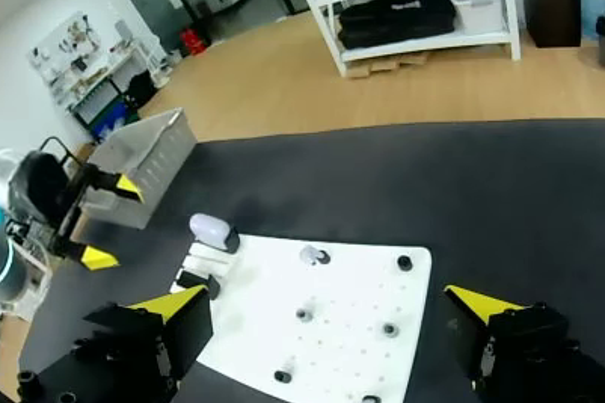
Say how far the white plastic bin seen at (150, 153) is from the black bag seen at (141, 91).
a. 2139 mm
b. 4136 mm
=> b. 4136 mm
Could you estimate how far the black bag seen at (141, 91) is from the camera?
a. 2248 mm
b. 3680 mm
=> b. 3680 mm
